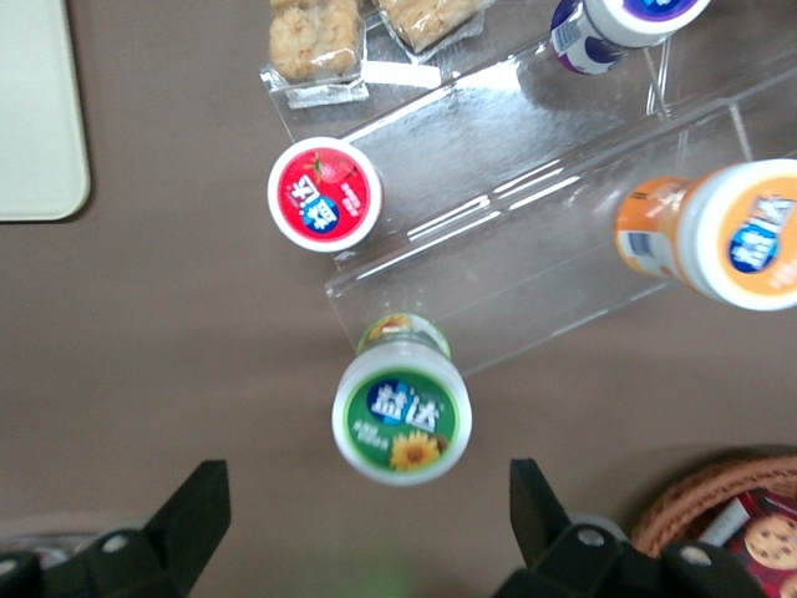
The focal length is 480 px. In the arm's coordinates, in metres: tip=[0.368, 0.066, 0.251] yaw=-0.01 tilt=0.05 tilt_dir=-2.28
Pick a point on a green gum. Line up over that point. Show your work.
Green gum: pixel (401, 414)
Spot straight below the gripper: (382, 424)
Offset right in the image ≈ 0.007 m
Offset up in the image ≈ 0.004 m
Image right, in the arm's axes = (cos(yaw), sin(yaw)) = (cos(-0.01), sin(-0.01)) = (1.000, -0.010)
Image up, in the arm's axes = (-sin(yaw), cos(yaw)) = (0.010, 1.000)
Move = offset right × image right + offset up × image up = 0.007 × (1.000, -0.010) + 0.004 × (0.010, 1.000) = (0.007, 0.004) m
New position = tip + move = (0.368, 0.066) + (0.007, 0.004) = (0.375, 0.070) m
Distance to move = √(0.007² + 0.004²) = 0.008 m
Lined up before moving (within 0.02 m)? 0.008 < 0.02, so yes
